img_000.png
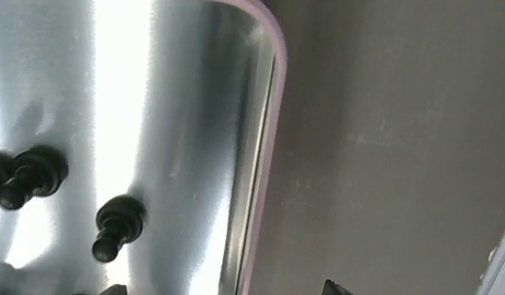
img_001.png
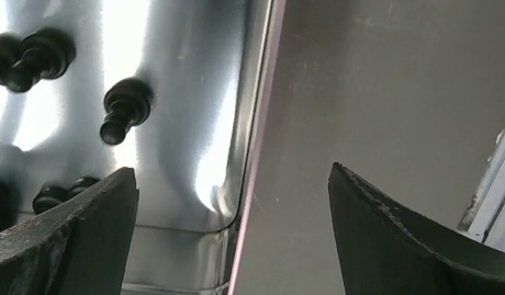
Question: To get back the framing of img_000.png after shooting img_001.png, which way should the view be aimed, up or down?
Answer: up

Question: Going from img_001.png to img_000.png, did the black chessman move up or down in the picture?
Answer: down

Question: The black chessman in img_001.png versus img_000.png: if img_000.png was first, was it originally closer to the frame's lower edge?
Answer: yes

